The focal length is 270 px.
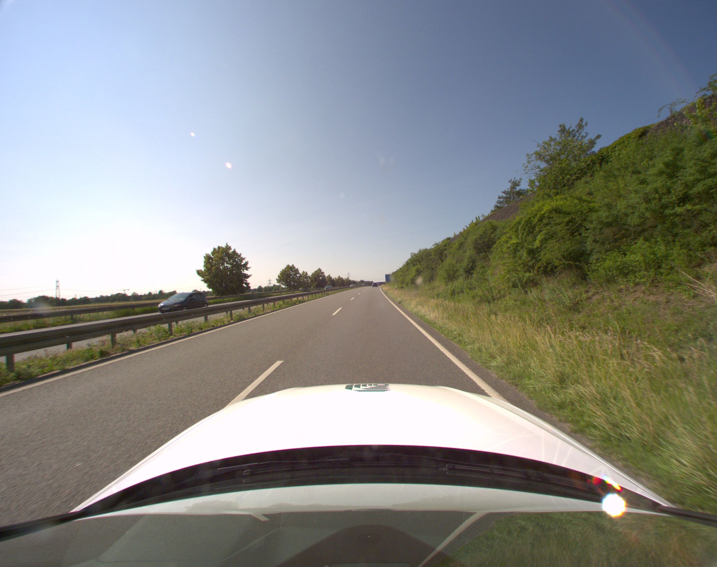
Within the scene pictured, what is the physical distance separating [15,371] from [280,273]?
65444mm

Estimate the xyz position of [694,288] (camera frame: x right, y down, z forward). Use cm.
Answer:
(708, 13, 574)

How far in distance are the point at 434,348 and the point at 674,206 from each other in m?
7.40

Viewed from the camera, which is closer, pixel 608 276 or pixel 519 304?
pixel 608 276

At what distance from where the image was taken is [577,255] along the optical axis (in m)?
9.27

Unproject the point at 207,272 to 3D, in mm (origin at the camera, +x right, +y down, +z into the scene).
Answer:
(-21950, -1363, 37839)

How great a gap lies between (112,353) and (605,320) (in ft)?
40.2

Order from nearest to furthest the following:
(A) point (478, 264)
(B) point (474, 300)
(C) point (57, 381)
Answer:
1. (C) point (57, 381)
2. (B) point (474, 300)
3. (A) point (478, 264)

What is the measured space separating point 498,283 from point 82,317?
2438 centimetres

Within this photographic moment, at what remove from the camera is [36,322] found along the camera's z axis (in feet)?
47.4

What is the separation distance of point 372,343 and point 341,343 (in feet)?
2.60

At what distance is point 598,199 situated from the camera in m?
11.2

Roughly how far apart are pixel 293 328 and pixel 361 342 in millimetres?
3353

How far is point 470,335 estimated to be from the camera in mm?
6551

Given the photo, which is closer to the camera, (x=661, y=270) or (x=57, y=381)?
(x=57, y=381)

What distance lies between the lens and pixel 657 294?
658 cm

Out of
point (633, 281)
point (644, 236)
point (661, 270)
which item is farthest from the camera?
point (644, 236)

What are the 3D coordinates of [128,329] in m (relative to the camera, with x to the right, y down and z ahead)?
(-6.28, 1.25, 7.17)

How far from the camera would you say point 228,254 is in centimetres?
3977

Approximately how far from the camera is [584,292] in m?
8.59

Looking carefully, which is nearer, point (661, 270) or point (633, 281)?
point (661, 270)

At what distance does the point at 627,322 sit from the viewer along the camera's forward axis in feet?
20.2

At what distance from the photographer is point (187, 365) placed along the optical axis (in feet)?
17.4
